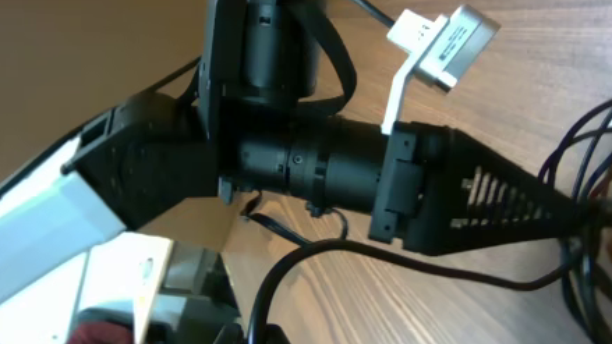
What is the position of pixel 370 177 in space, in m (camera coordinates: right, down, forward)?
(0.035, 0.003, 0.256)

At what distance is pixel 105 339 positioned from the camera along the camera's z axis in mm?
2341

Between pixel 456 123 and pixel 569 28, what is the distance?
0.366ft

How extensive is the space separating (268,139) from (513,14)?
25.5 centimetres

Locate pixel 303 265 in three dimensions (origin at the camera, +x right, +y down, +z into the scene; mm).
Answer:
(-6, 129, 624)

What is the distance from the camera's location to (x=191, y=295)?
2.589 m

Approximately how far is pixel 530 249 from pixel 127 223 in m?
0.273

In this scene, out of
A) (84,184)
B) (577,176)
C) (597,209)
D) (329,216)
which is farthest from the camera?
(329,216)

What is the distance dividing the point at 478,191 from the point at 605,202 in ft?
0.317

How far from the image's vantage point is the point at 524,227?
0.803 feet

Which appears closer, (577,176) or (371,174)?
(371,174)

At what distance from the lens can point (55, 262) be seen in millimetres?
254

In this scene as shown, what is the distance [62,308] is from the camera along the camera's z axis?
2423mm

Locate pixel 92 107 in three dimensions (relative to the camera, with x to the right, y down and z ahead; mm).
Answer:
(-383, -115, 774)

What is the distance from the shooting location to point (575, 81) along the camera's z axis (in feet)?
1.094

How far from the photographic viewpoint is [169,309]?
253.8 centimetres

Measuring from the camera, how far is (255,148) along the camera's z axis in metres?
0.271

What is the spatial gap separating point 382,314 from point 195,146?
292 mm

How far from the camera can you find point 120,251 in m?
2.371

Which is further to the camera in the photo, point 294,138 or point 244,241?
point 244,241

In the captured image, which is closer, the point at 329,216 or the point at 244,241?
the point at 329,216

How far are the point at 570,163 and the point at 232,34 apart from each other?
0.786 feet

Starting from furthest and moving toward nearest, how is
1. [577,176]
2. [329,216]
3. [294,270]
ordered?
1. [294,270]
2. [329,216]
3. [577,176]
